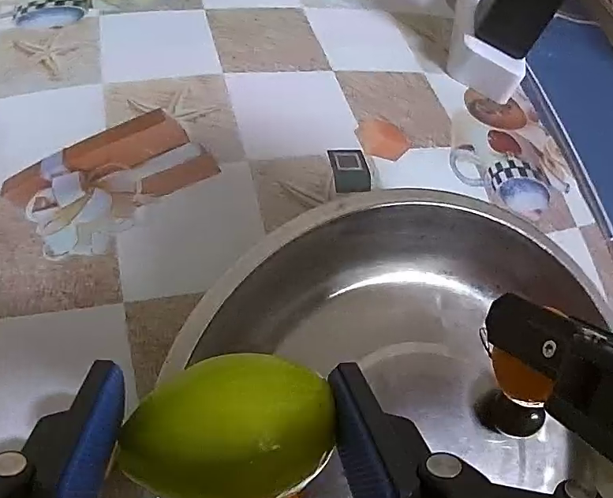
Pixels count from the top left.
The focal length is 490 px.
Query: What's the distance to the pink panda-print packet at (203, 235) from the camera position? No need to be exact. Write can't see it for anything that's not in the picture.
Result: can't see it
Query: Determine the distance from the spot at pixel (468, 480) to the spot at pixel (170, 312). No need to be exact.
Result: 6 inches
Query: How far away from the viewer does the green mango at (228, 442) sit? No need to be exact. Write can't see it for anything that's not in the picture.
Result: 4 inches
Query: Give a pixel on the steel bowl, and its distance along the optical axis in inches. Write can't see it for anything that's not in the picture.
Result: (370, 241), 8 inches
Query: What depth does the camera see the spot at pixel (542, 272) at? No need to be exact.
Result: 9 inches
